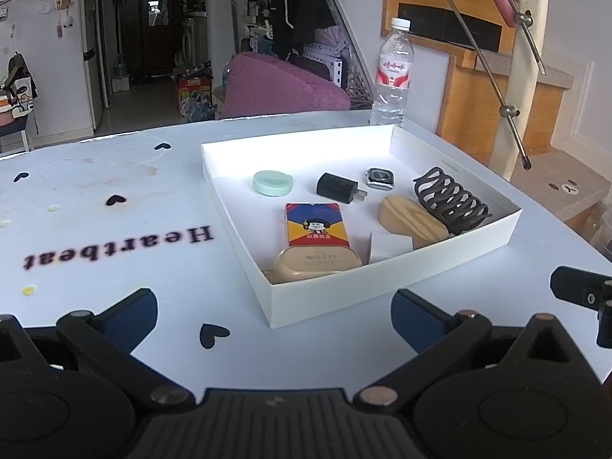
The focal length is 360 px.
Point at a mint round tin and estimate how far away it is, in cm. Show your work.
Pixel: (273, 181)
Edge pixels: (252, 182), (293, 185)
Size in pixels = sqrt((293 - 252)**2 + (185 - 182)**2) = 41 px
Actual size ~ 4.8 cm
Depth = focal length * actual size / size in pixels = 360 * 4.8 / 41 = 42.1 cm
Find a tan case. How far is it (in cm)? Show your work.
Pixel: (317, 263)
Edge pixels: (274, 266), (357, 255)
Size in pixels = sqrt((357 - 274)**2 + (266 - 255)**2) = 84 px
Actual size ~ 6.8 cm
Depth = focal length * actual size / size in pixels = 360 * 6.8 / 84 = 29.1 cm
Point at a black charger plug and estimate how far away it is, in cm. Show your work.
Pixel: (339, 187)
Edge pixels: (317, 182), (365, 196)
Size in pixels = sqrt((365 - 317)**2 + (196 - 182)**2) = 50 px
Actual size ~ 6.0 cm
Depth = focal length * actual size / size in pixels = 360 * 6.0 / 50 = 43.2 cm
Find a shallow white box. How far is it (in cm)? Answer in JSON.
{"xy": [321, 302], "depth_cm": 26.3}
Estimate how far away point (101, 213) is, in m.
0.388
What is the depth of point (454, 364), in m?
0.067
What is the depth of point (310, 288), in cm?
24.5
